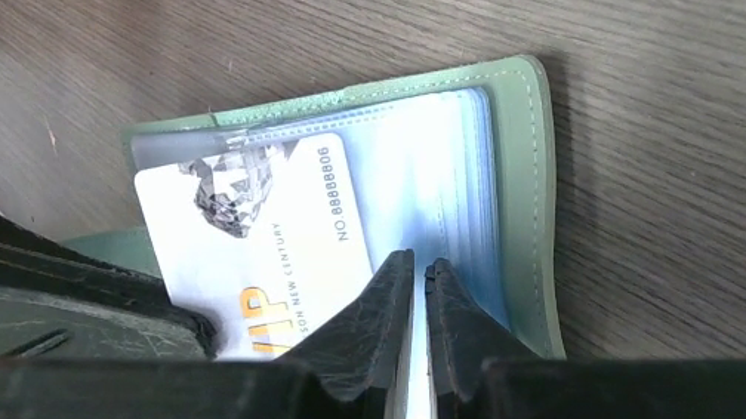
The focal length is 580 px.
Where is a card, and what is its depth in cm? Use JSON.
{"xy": [256, 231], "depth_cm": 15.9}
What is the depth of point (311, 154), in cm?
15.2
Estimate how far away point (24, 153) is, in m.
0.356
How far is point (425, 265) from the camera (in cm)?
14.9
